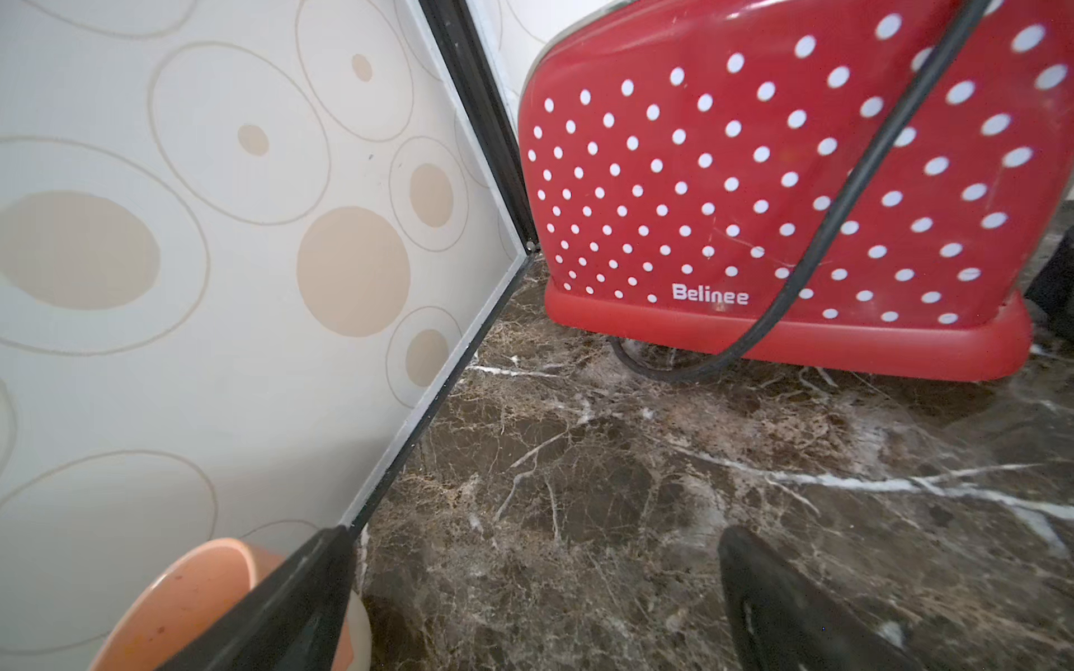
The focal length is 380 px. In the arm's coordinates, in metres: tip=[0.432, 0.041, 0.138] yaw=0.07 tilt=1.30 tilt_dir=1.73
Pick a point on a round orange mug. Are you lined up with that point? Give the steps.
Round orange mug: at (221, 569)
Where the gripper would land, going straight down: (622, 647)
Offset right in the image: about -0.183 m
Offset up in the image: about 0.028 m
Image right, in the arm's axes = (cos(yaw), sin(yaw)) = (cos(0.07), sin(0.07)) = (0.998, 0.070)
Image up, in the arm's axes = (-sin(yaw), cos(yaw)) = (-0.070, 0.998)
Move = offset right * image right + offset up * image up = -0.183 * (0.998, 0.070) + 0.028 * (-0.070, 0.998) = (-0.185, 0.015) m
Goal = tip + move = (0.432, 0.041) + (-0.185, 0.015) = (0.247, 0.056) m
Distance to move = sqrt((-0.185)^2 + 0.015^2) = 0.186 m
Lined up (within 0.02 m)? 0.186 >= 0.02, so no
